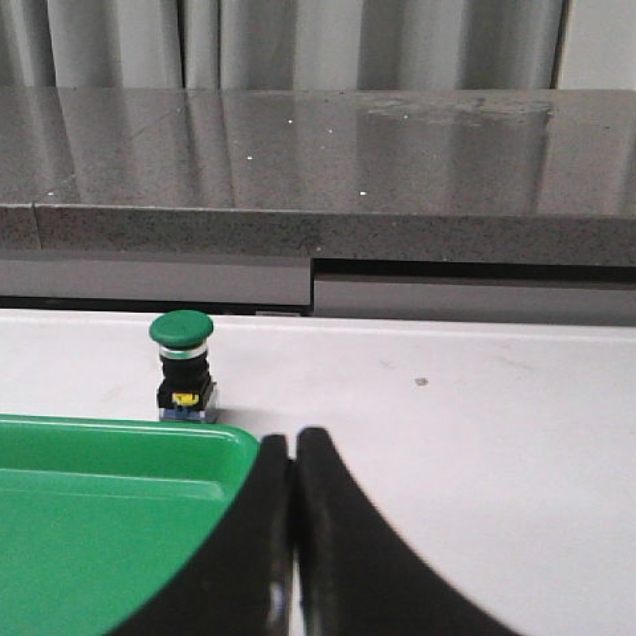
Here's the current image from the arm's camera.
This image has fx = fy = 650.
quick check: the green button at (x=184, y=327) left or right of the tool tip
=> I'm going with left.
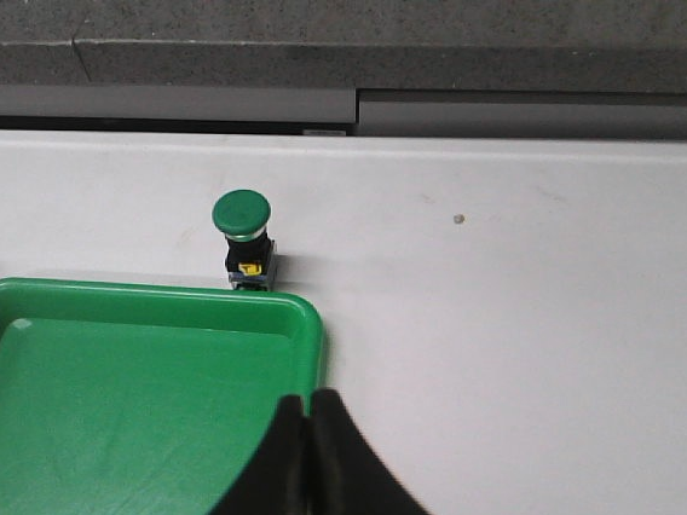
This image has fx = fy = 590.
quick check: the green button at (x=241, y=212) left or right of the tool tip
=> I'm going with left.
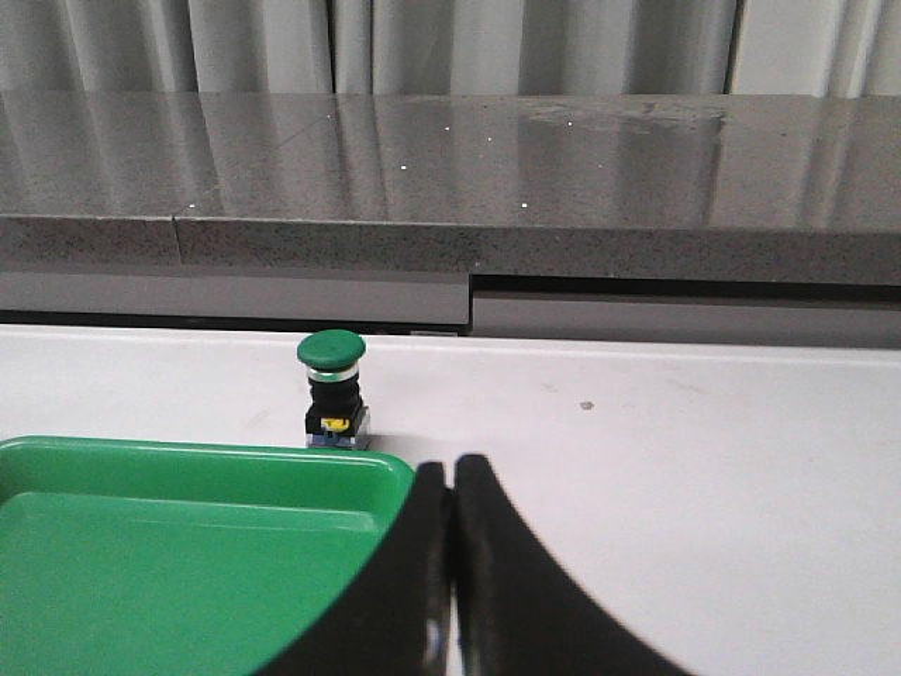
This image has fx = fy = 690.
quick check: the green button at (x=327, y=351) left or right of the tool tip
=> I'm going with left.
